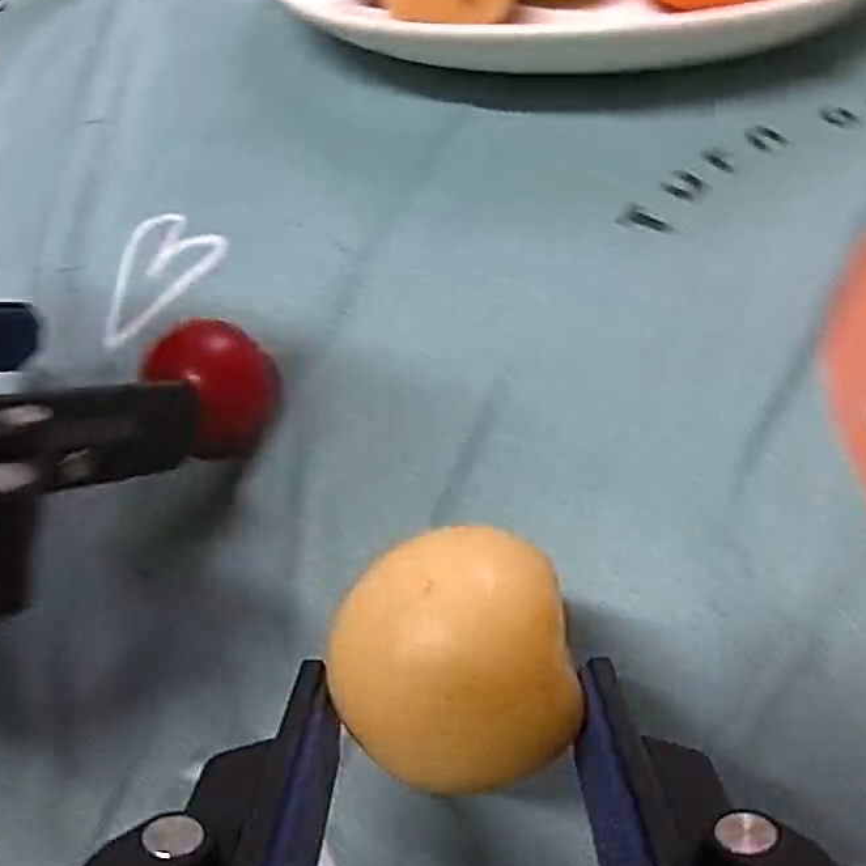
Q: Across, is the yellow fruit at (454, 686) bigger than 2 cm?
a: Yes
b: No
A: a
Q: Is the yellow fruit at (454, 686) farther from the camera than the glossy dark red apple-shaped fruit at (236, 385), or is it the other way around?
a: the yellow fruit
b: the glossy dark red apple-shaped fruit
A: b
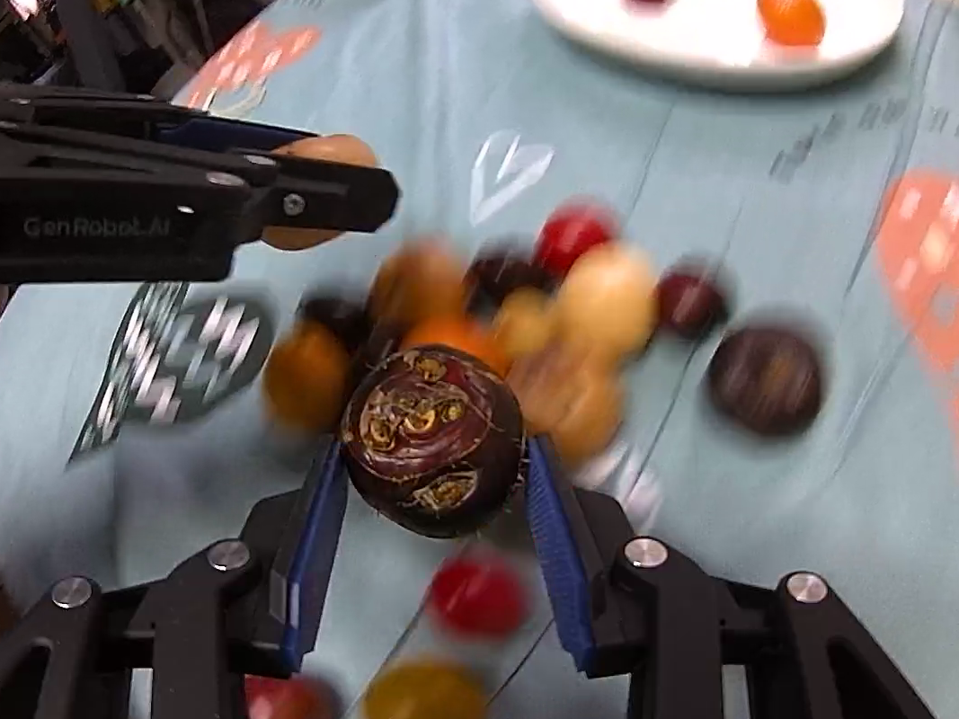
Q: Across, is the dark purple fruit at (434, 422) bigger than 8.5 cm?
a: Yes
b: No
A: b
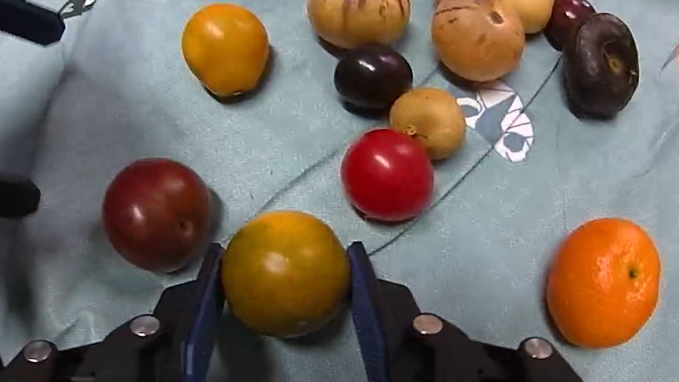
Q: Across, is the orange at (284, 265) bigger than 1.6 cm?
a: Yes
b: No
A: a
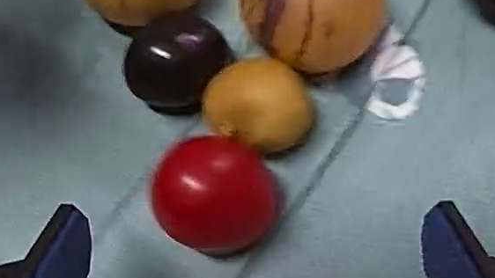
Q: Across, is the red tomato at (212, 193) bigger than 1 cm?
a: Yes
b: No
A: a
